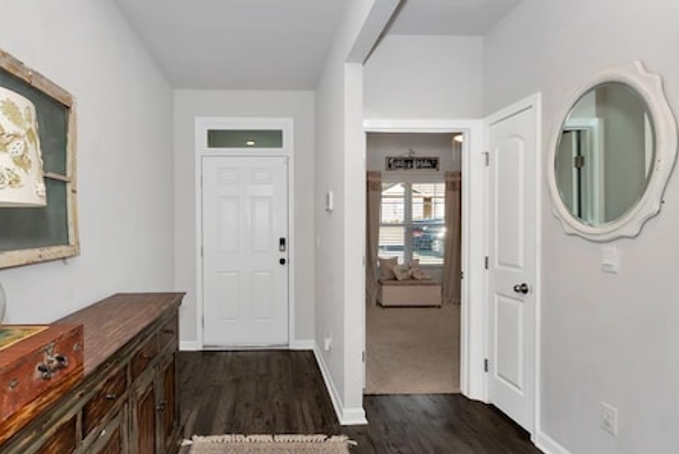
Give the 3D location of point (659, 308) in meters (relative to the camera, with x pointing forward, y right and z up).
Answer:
(1.86, 1.30, -0.34)

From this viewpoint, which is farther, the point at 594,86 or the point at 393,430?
the point at 393,430

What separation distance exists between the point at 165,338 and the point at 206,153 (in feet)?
8.34

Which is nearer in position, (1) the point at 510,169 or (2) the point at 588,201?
(2) the point at 588,201

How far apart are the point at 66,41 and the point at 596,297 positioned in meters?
2.81

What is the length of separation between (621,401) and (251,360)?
111 inches

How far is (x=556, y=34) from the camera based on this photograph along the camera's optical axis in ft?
8.03

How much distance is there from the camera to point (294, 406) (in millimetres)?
2907

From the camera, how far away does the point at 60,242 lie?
1.62 metres

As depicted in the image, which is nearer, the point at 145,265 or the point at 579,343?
the point at 579,343

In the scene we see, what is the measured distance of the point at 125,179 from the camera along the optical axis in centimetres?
254

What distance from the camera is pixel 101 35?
212cm

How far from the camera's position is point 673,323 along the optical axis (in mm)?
1809

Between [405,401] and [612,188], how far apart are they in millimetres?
1961

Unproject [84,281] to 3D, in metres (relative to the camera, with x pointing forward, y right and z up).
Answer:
(1.88, -1.27, -0.27)

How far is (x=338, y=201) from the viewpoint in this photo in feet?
9.50

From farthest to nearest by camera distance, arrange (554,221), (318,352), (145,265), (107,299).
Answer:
(318,352) > (145,265) > (554,221) > (107,299)

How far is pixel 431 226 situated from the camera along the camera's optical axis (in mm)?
7811

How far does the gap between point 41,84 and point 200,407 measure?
2.26m

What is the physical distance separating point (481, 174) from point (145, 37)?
265 centimetres

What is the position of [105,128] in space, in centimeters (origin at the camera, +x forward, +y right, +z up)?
(220, -135, 56)

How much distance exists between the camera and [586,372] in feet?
7.36

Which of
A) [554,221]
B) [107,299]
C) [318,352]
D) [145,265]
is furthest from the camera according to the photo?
[318,352]
